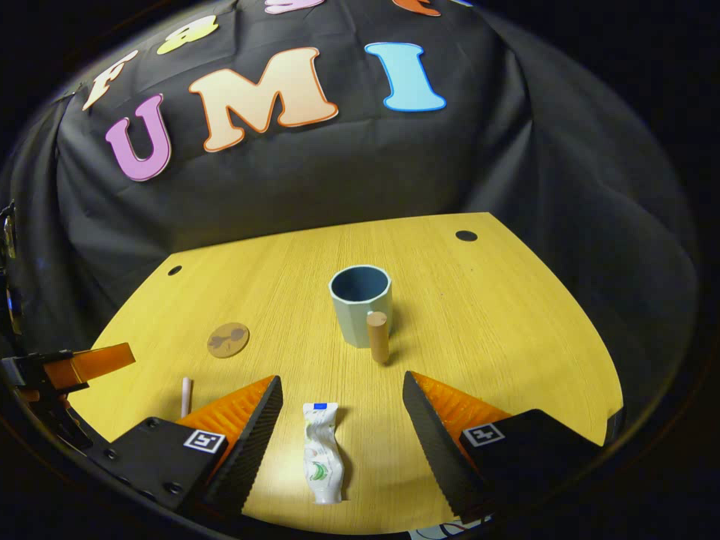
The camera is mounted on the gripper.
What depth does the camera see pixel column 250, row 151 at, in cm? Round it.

The depth is 50 centimetres.

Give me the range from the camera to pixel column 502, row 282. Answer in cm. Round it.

Somewhere near 41 centimetres.

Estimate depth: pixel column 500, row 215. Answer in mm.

Depth: 683 millimetres.

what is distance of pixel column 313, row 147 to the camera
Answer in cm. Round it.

That's 53 centimetres.

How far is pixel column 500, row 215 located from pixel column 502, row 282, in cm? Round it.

Roughly 41 centimetres.

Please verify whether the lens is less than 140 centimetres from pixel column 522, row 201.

Yes.

